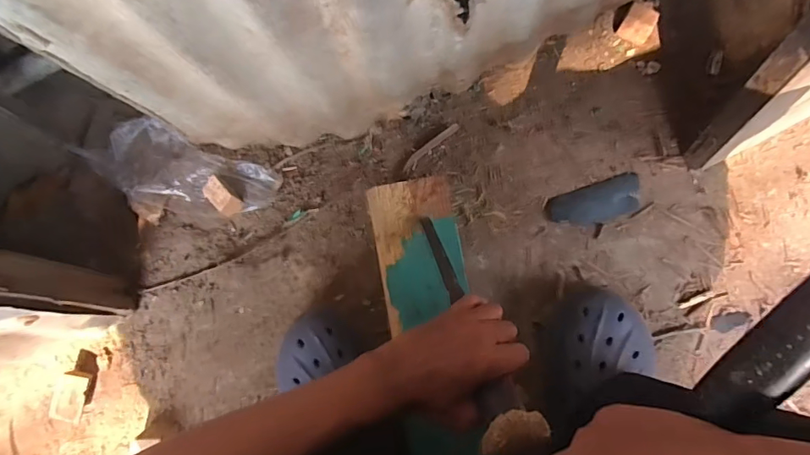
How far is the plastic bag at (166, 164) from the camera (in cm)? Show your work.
Endpoints: (109, 133), (269, 204)
Real size ≈ 22.8 cm
Size in pixels = √((269 - 109)² + (204 - 133)²) = 175 px
Focal length ≈ 490 px
Distance = focal length · real size / size in pixels = 490 · 22.8 / 175 = 63.8 cm
